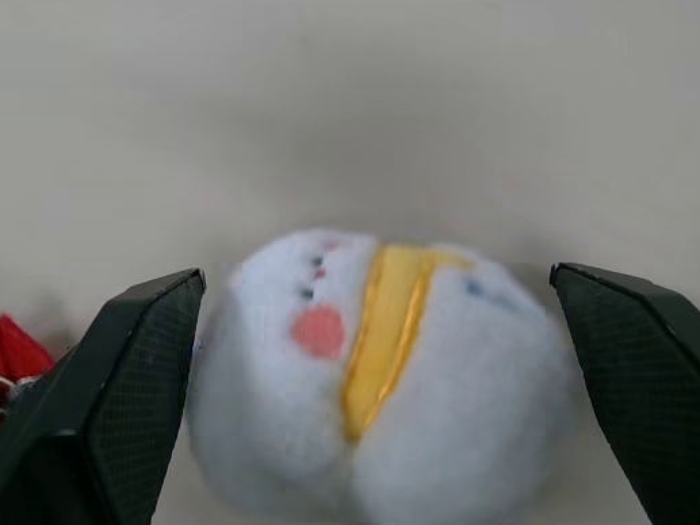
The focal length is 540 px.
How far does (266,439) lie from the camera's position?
0.263 feet

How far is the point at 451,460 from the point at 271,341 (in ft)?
0.103

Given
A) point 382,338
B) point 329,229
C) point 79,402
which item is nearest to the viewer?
point 79,402

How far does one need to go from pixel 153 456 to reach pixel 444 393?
42 millimetres

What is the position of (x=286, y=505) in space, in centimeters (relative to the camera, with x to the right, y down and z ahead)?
(-1.0, 3.7, 8.2)

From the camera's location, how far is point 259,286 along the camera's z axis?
91 mm

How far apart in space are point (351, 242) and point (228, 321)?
0.99 inches

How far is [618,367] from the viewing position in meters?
0.081

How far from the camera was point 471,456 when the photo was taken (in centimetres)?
7.8

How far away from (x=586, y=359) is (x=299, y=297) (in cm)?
4.7

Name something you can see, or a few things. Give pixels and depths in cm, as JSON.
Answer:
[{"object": "charm", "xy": [370, 390], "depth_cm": 7.9}]

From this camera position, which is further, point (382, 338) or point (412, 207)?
point (412, 207)

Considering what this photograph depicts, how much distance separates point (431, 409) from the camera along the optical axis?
0.078 m

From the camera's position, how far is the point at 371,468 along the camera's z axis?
3.07 inches

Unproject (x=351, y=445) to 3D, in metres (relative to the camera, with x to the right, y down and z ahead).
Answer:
(0.000, 0.027, 0.079)

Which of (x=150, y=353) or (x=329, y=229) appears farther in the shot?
(x=329, y=229)

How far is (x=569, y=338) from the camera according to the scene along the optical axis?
3.80 inches

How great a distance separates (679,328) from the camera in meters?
0.072
